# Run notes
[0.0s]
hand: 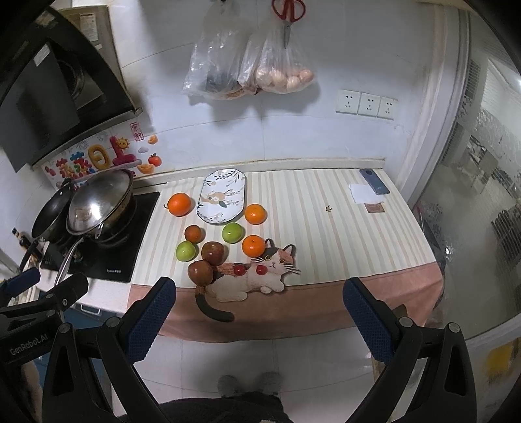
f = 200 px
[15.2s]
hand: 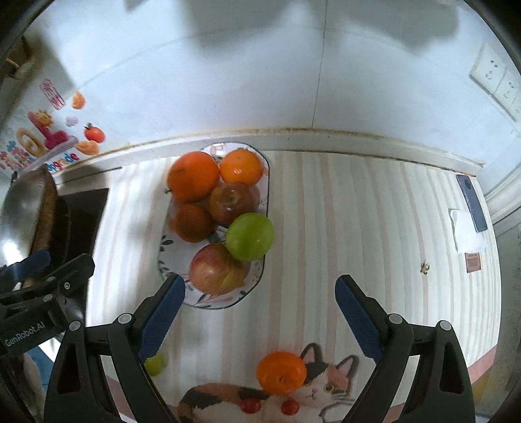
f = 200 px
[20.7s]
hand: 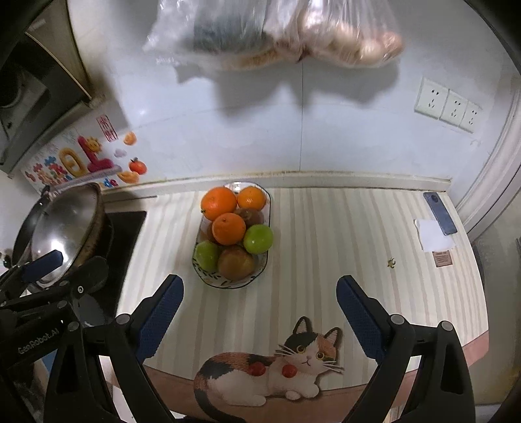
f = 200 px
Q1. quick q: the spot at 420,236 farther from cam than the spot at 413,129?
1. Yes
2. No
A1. 1

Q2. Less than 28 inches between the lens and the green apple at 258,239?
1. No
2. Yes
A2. 2

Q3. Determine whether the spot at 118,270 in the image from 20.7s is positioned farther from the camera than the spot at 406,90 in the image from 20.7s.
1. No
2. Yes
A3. 2

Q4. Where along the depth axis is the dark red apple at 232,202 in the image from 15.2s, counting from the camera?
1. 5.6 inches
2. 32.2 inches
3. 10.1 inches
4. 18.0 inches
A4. 3

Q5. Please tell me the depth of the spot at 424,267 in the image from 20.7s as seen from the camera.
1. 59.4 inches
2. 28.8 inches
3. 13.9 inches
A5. 3

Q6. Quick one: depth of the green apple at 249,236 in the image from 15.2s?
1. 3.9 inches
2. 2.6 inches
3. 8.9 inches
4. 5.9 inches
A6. 3

